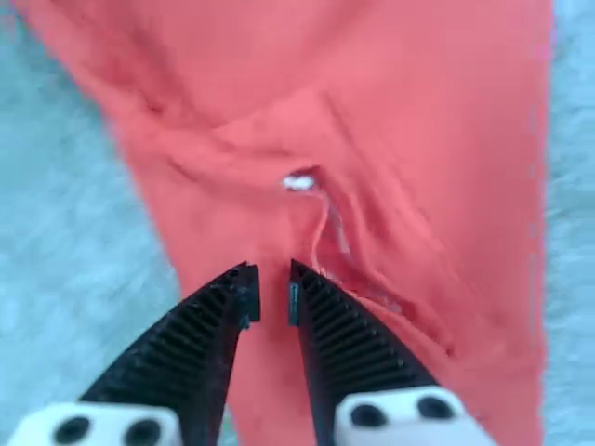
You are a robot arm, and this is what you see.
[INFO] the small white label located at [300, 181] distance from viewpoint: 136 mm
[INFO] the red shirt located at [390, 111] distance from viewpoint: 130 mm
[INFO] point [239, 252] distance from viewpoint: 143 mm
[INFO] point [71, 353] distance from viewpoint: 173 mm
